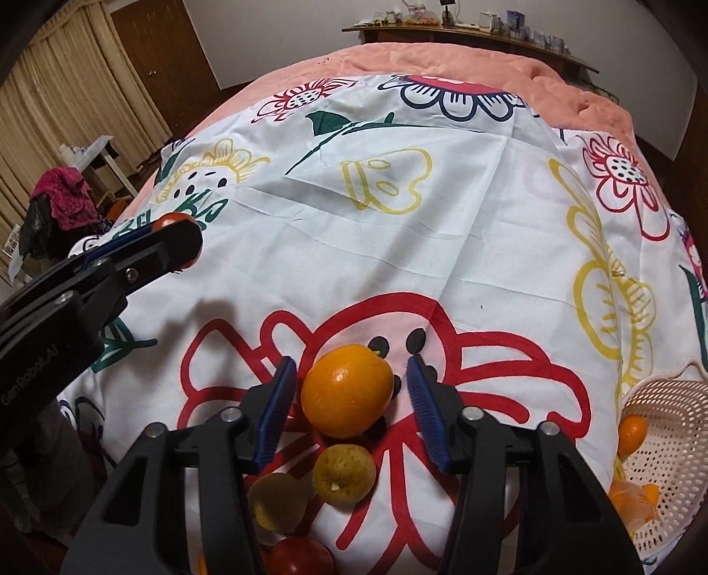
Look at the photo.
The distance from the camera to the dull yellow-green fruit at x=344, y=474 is 9 cm.
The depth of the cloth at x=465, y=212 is 14 cm.
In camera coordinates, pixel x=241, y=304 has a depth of 14 cm.
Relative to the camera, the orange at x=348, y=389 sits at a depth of 10 cm.
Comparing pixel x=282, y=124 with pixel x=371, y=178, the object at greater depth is pixel x=282, y=124.
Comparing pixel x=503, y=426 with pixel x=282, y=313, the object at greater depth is pixel x=282, y=313.
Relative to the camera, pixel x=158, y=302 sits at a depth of 14 cm.
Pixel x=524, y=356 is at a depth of 10 cm.
